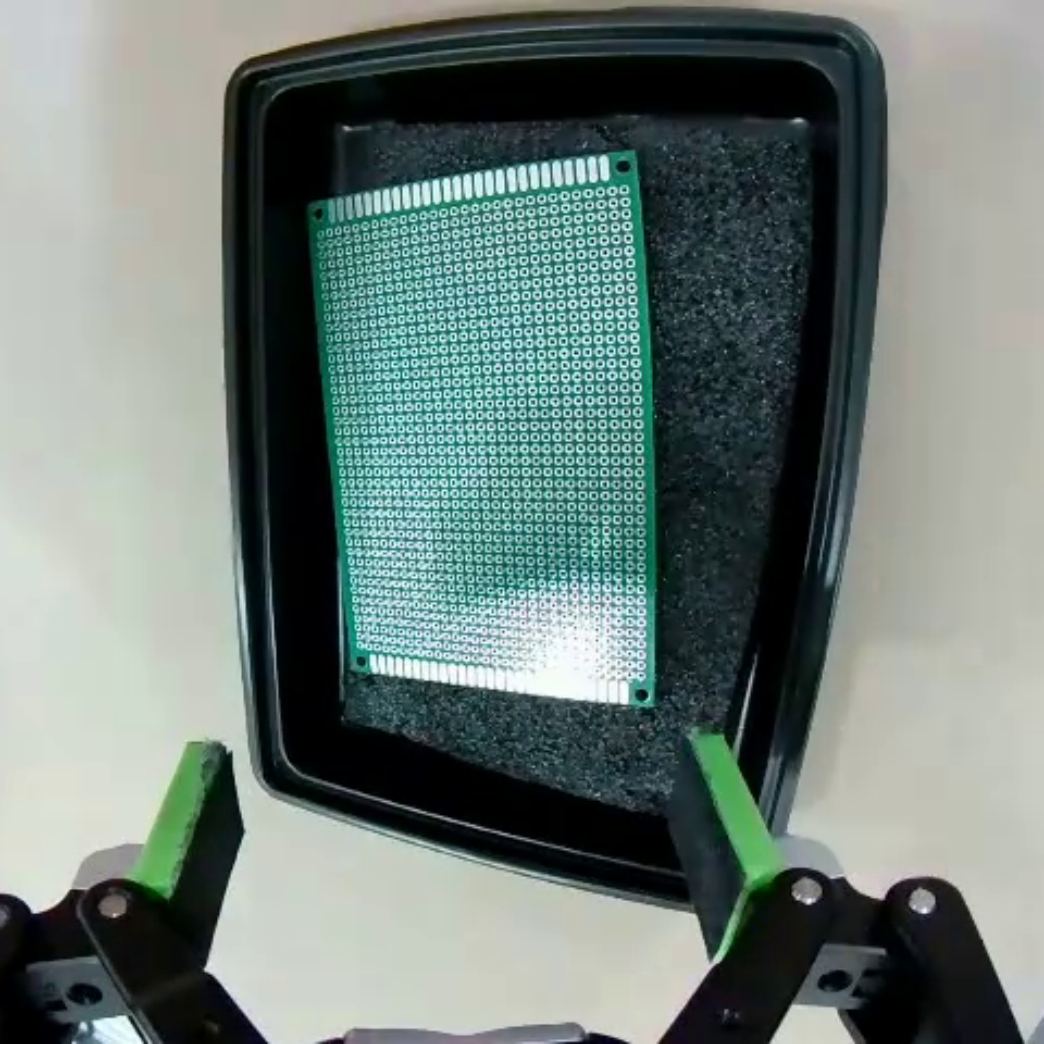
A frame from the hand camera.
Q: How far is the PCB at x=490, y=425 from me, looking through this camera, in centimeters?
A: 17.2
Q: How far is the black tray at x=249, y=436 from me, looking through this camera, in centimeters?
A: 17.9
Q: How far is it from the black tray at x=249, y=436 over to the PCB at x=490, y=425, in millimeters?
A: 56
